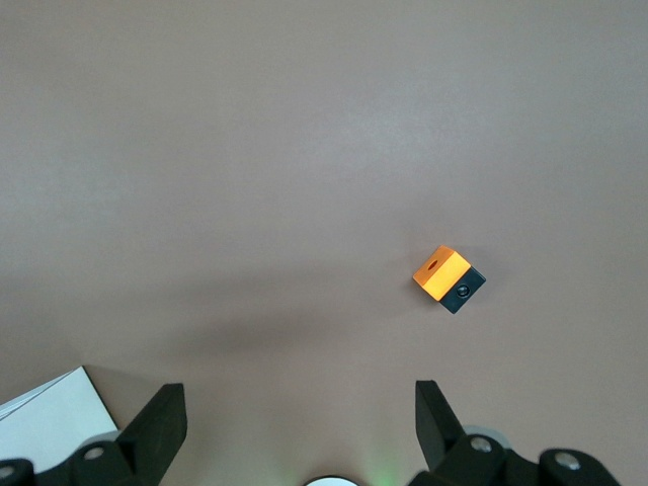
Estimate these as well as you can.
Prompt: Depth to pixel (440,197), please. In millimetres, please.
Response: Depth: 621 mm.

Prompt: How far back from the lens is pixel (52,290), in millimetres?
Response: Roughly 652 mm from the viewpoint.

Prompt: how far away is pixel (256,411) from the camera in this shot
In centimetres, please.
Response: It's roughly 67.8 cm from the lens.

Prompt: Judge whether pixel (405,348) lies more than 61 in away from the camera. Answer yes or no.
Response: No.

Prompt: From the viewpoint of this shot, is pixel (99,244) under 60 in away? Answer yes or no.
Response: Yes.

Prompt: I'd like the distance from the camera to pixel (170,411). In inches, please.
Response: The depth is 5.4 in.

